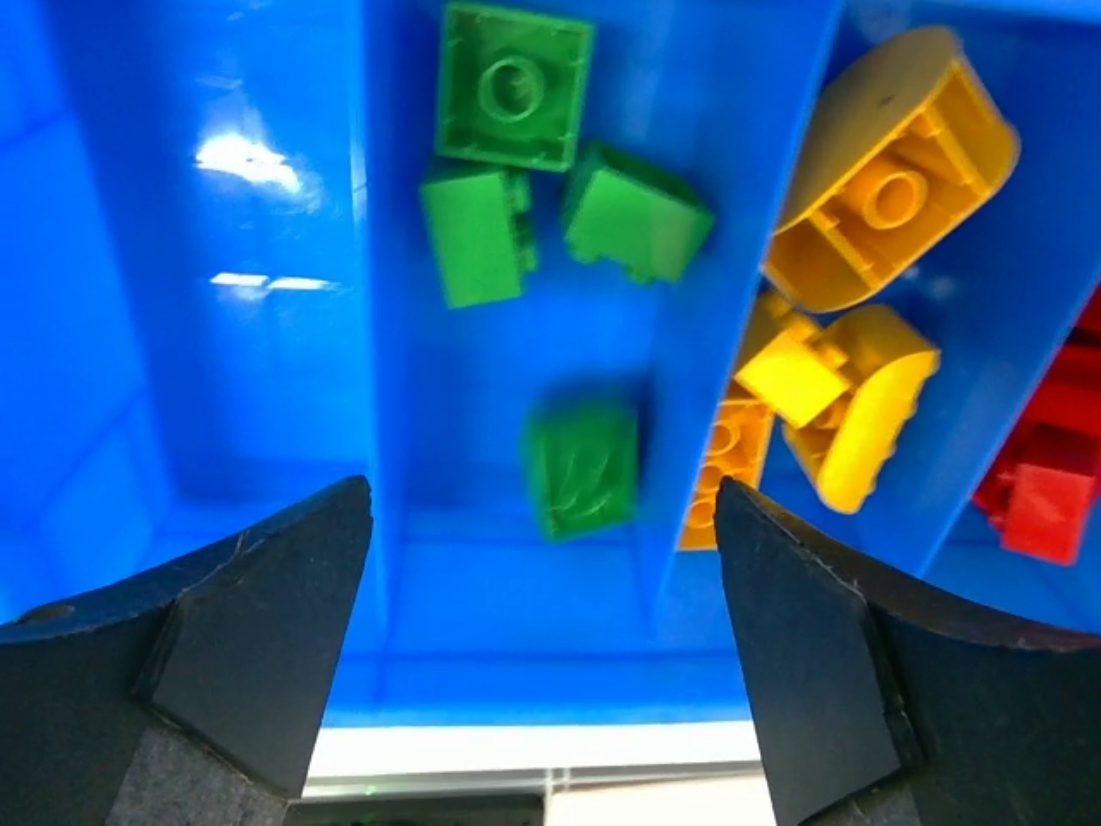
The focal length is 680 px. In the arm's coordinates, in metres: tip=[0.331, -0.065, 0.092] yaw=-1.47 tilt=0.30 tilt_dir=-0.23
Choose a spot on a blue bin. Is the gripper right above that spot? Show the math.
Blue bin: at (676, 343)
Where the gripper would land: (524, 332)
Error right in the image ≈ 0.044 m
Error up in the image ≈ 0.006 m
Image right, in the arm's axes = (cos(yaw), sin(yaw)) = (cos(-1.47), sin(-1.47)) = (0.101, -0.995)
Image up, in the arm's axes = (-sin(yaw), cos(yaw)) = (0.995, 0.101)
Move = error right * image right + error up * image up = 0.044 * (0.101, -0.995) + 0.006 * (0.995, 0.101) = (0.010, -0.043) m
Target = tip + move = (0.331, -0.065) + (0.010, -0.043) = (0.341, -0.108) m
Distance to move = sqrt(0.010^2 + (-0.043)^2) = 0.044 m
Lined up (within 0.02 m)? 0.044 >= 0.02, so no
